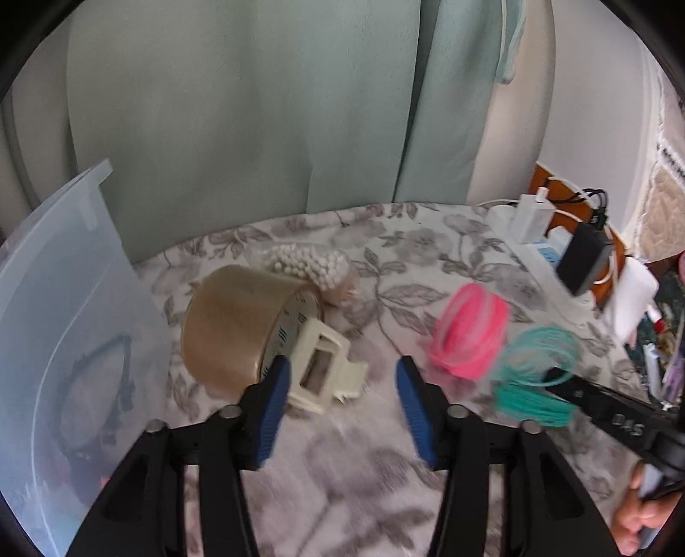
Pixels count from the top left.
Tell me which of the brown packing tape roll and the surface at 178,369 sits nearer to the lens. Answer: The brown packing tape roll.
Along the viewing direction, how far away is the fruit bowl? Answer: Fruit bowl not found.
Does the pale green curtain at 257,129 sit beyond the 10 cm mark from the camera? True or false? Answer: True.
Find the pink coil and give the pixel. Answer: 471,334
